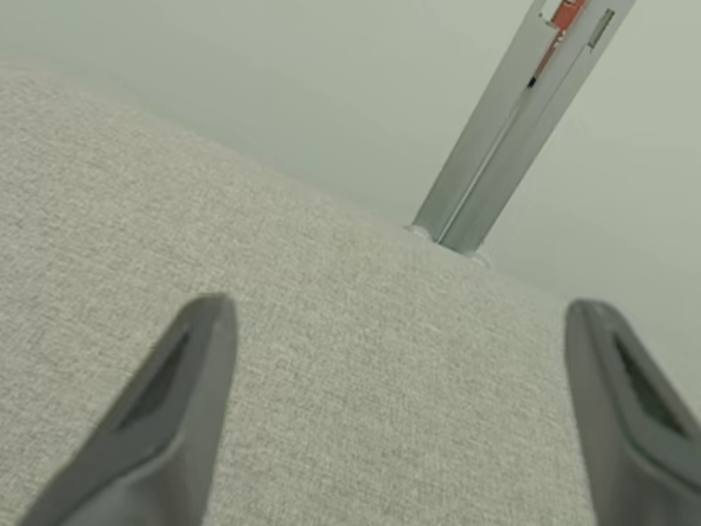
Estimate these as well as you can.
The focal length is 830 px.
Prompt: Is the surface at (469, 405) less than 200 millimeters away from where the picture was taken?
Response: no

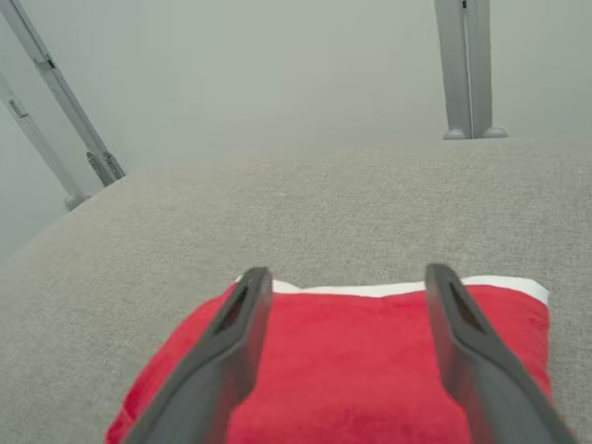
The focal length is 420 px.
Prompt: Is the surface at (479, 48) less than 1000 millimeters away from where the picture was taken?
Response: yes

